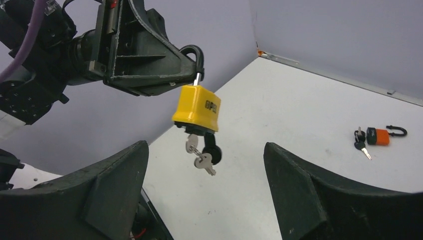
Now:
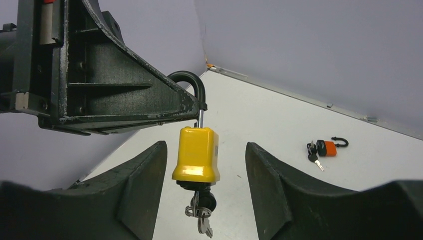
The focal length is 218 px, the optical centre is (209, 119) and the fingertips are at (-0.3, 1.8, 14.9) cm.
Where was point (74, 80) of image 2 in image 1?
[120, 54]
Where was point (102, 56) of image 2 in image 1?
[141, 39]
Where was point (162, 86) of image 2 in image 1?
[172, 55]
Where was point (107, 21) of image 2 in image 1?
[149, 15]
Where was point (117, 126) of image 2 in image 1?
[147, 85]
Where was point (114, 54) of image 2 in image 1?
[147, 37]
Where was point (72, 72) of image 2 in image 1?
[121, 49]
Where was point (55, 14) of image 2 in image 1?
[115, 13]
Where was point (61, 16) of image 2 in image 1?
[117, 15]
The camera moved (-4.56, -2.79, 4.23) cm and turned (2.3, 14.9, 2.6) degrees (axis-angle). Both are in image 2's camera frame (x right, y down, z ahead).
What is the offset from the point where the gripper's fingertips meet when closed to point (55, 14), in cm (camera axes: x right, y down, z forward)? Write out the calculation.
Match in image 1: (115, 13)
Lens distortion: small
With the camera's turn undone = (115, 13) rotated by (-2.3, -14.9, -2.6) degrees = (35, 13)
Parallax in x = 35 − 55 = -20 px
Pixels from centre = 35 − 209 = -174 px
Depth = (focal length × move right − pixels from centre × move ahead) ÷ parallax = (218 × (-4.56) − (-174) × 4.23) ÷ (-20) = (-994.08 − (-736.02)) ÷ (-20) = -258.06 ÷ (-20) = 12.9 cm
Right of the camera ≈ -9.3 cm
Down from the camera ≈ -6.3 cm
From the fingertips = (right, down, depth) − fingertips = (-9.3, -6.3, 12.9) − (-0.3, 1.8, 14.9) = (-9.0, -8.1, -2.0) cm
Is that point where the fingertips would close? no
